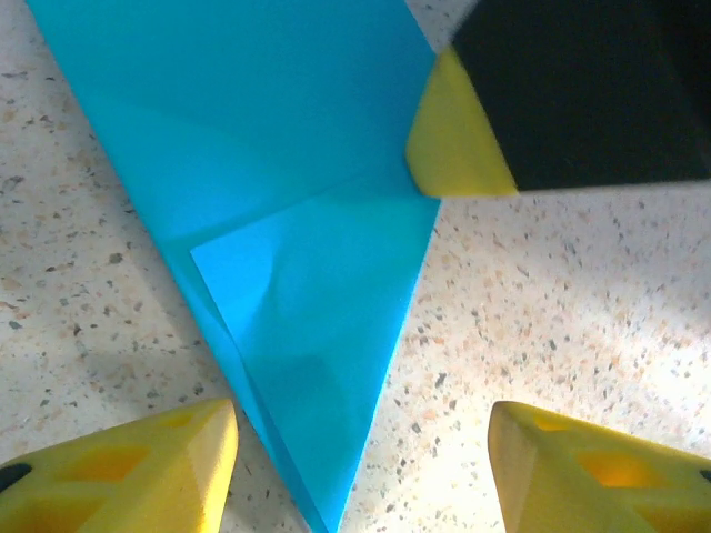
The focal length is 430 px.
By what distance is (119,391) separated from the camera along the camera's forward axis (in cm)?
12.2

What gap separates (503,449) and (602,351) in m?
0.107

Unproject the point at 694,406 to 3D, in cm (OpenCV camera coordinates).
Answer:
(13.8, 5.7, 17.4)

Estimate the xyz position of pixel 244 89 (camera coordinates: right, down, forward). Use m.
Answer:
(-0.037, -0.059, 0.143)

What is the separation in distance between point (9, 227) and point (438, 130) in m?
0.124

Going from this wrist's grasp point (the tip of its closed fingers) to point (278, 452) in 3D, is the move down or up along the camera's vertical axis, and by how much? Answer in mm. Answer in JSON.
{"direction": "down", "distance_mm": 20}

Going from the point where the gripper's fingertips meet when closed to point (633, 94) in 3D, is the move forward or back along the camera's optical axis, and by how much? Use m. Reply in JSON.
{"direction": "back", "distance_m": 0.022}

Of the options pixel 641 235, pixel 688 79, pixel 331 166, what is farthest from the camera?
pixel 641 235

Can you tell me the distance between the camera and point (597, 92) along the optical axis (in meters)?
0.074

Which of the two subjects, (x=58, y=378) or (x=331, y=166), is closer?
(x=58, y=378)

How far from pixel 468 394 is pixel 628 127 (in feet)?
0.338

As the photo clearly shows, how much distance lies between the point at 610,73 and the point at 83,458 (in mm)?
107

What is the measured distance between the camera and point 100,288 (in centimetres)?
12.7

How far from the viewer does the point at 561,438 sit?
73mm

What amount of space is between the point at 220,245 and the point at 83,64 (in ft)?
0.233

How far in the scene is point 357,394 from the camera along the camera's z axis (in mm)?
134

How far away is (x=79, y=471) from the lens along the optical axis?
0.218 feet

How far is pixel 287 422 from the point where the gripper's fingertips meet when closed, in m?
0.042

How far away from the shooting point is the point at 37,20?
0.431 ft

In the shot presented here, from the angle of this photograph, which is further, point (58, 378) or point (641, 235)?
point (641, 235)

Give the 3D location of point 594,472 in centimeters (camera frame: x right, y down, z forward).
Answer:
(4.0, 3.5, 7.2)

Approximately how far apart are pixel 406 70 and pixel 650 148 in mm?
108

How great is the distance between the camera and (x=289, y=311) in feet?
0.431

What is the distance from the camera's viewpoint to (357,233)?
14.2 cm

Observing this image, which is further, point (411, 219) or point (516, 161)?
point (411, 219)

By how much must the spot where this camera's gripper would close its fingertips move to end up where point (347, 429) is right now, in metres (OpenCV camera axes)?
(-0.004, 0.016, 0.039)

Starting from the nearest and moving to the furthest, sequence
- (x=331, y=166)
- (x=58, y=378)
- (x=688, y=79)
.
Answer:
(x=688, y=79), (x=58, y=378), (x=331, y=166)
